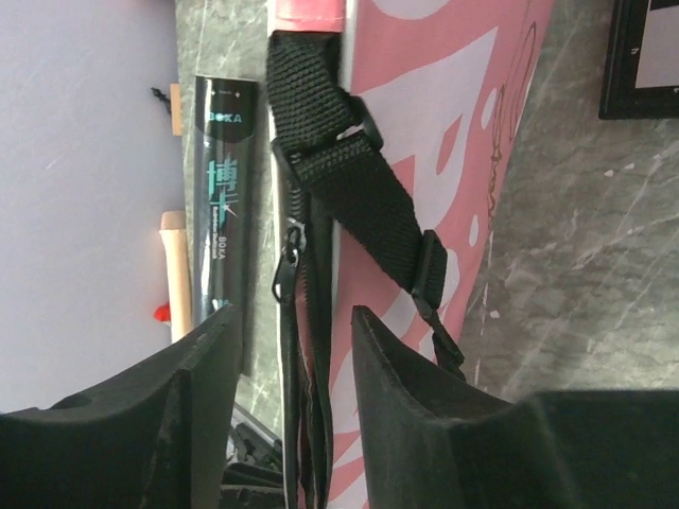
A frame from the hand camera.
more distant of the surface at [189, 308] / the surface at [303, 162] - the surface at [189, 308]
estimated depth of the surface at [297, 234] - 13 centimetres
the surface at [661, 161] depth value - 26 centimetres
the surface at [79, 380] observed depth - 68 centimetres
